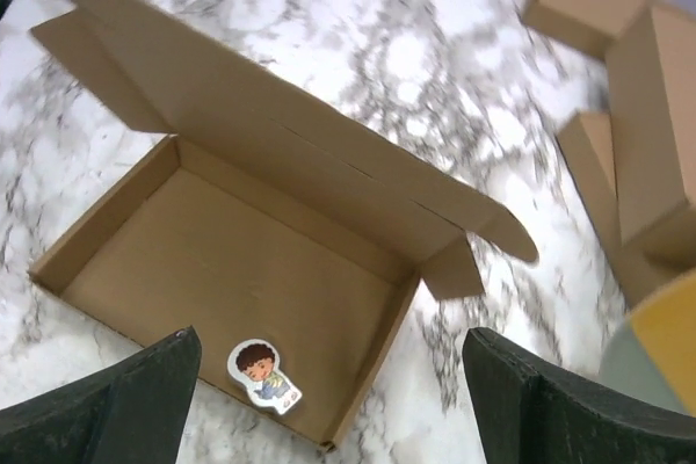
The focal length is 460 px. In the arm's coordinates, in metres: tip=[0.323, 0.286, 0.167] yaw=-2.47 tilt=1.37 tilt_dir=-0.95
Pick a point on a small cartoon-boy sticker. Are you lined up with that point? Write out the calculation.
Small cartoon-boy sticker: at (262, 376)
Where the gripper would land if lowered vertically: (273, 422)
Gap right in the image ≈ -0.009 m
Gap up in the image ≈ 0.024 m
Image right, in the arm's axes = (cos(yaw), sin(yaw)) = (cos(-2.47), sin(-2.47)) = (-0.783, -0.622)
Image up, in the arm's axes = (-sin(yaw), cos(yaw)) = (0.622, -0.783)
Move = gap right × image right + gap up × image up = -0.009 × (-0.783, -0.622) + 0.024 × (0.622, -0.783) = (0.022, -0.013) m
Target = tip + move = (0.323, 0.286) + (0.022, -0.013) = (0.345, 0.273) m
Distance to move = √(0.022² + (-0.013)²) = 0.026 m
Lined up (within 0.02 m)? 0.026 ≥ 0.02, so no
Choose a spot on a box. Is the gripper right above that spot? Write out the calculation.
Box: at (210, 261)
Where the gripper would land if lowered vertically: (273, 422)
Gap right in the image ≈ -0.050 m
Gap up in the image ≈ 0.106 m
Image right, in the arm's axes = (cos(yaw), sin(yaw)) = (cos(-2.47), sin(-2.47)) = (-0.783, -0.622)
Image up, in the arm's axes = (-sin(yaw), cos(yaw)) = (0.622, -0.783)
Move = gap right × image right + gap up × image up = -0.050 × (-0.783, -0.622) + 0.106 × (0.622, -0.783) = (0.105, -0.052) m
Target = tip + move = (0.323, 0.286) + (0.105, -0.052) = (0.428, 0.234) m
Distance to move = √(0.105² + (-0.052)²) = 0.117 m
Lined up (within 0.02 m)? 0.117 ≥ 0.02, so no
